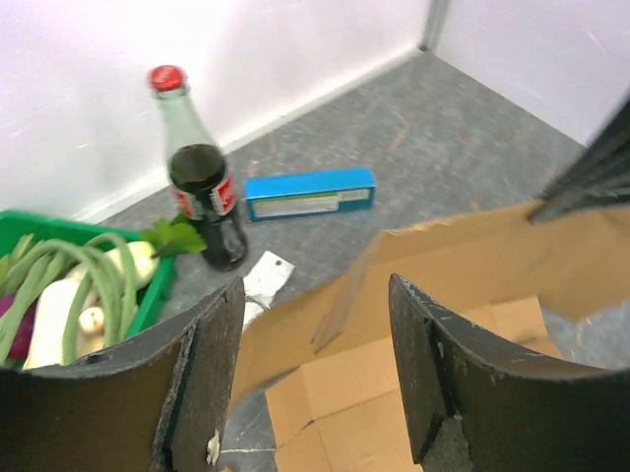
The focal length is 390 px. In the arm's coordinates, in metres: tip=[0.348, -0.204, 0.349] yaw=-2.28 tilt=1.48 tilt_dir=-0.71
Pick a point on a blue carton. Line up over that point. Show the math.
Blue carton: pixel (287, 196)
Spot straight below the gripper: (319, 421)
Gap right in the image ≈ -0.042 m
Gap up in the image ≈ 0.287 m
Image right, in the arm's axes = (cos(yaw), sin(yaw)) = (cos(-2.28), sin(-2.28)) = (-0.651, -0.759)
Image up, in the arm's axes = (-sin(yaw), cos(yaw)) = (0.759, -0.651)
Move = gap right × image right + gap up × image up = -0.042 × (-0.651, -0.759) + 0.287 × (0.759, -0.651) = (0.245, -0.155) m
New position = tip + move = (0.348, -0.204) + (0.245, -0.155) = (0.593, -0.359) m
Distance to move = √(0.245² + (-0.155)²) = 0.290 m
Already lined up (within 0.02 m)? 0.290 ≥ 0.02, so no
